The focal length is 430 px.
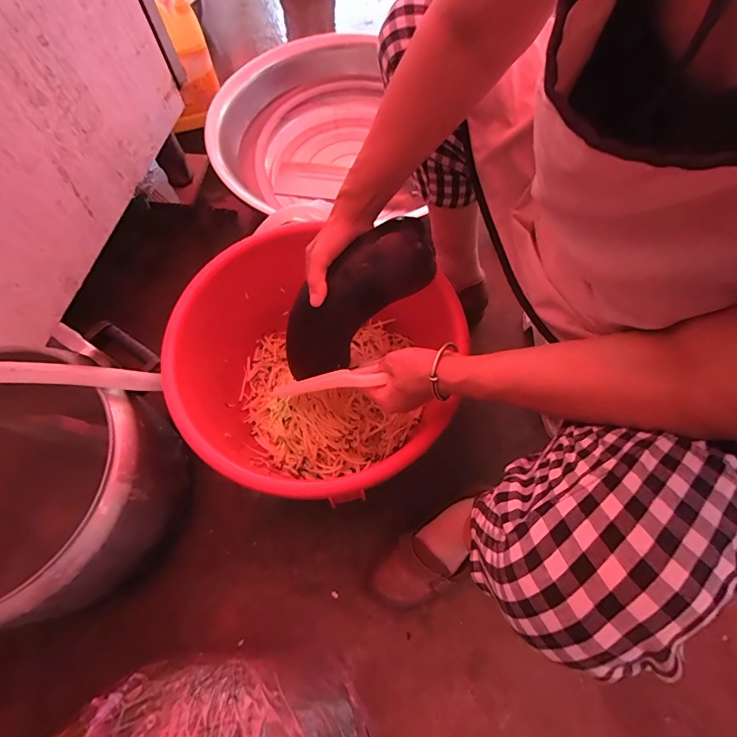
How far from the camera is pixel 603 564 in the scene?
22.8 centimetres

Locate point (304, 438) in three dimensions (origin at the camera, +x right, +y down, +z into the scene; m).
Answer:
(-0.102, 0.113, 0.682)

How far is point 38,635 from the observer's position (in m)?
0.634

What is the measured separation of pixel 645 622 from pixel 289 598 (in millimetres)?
560

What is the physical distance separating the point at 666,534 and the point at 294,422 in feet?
1.788

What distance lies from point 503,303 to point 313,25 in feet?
4.113

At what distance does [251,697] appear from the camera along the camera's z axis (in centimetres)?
45.0

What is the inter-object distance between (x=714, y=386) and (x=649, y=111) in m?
0.164

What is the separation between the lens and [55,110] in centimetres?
60.7

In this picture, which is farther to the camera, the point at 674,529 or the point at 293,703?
the point at 293,703

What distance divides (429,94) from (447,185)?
198 millimetres

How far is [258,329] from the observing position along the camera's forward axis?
0.763 meters

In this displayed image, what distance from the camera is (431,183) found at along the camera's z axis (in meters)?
0.598

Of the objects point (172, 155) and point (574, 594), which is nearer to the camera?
point (574, 594)

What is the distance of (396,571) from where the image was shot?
0.651 metres

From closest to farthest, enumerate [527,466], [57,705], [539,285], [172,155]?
[527,466] → [539,285] → [57,705] → [172,155]

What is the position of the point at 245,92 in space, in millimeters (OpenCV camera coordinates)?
(-269, -604, 933)

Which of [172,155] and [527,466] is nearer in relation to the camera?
[527,466]

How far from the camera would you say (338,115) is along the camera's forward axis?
0.998 meters

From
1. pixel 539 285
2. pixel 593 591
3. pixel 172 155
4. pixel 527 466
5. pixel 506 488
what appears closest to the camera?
pixel 593 591

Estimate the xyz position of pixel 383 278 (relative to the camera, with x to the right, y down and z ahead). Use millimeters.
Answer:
(18, -109, 519)

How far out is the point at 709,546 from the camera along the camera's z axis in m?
0.232

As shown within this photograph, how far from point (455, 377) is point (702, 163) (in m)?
0.293
